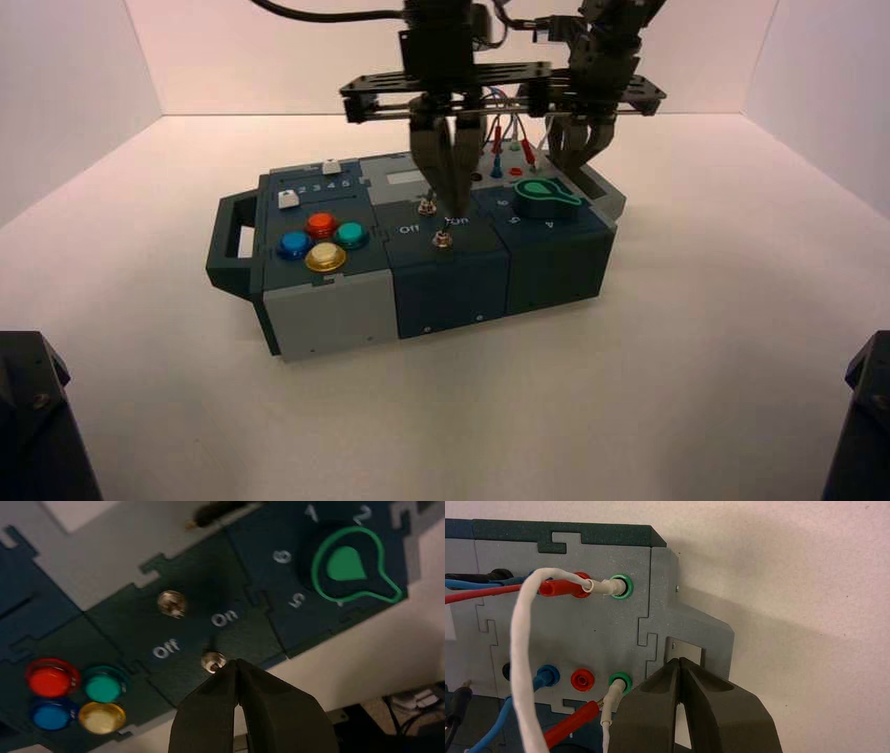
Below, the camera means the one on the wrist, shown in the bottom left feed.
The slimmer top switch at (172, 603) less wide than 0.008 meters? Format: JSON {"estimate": false}
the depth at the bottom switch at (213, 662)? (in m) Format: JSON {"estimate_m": 0.165}
